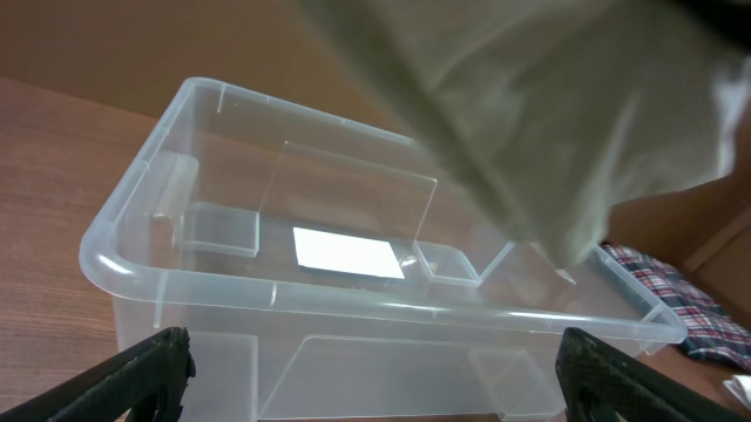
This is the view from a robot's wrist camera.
Input: How far are the fingers' ends from the container at (117,264)?
Output: 11.0 cm
Input: Identify whether the white label at (346,253) is left or right of the gripper in the image.
Output: left
Input: 60 cm forward along the gripper axis — would that still leave it short of the white label at (346,253)?
Output: no
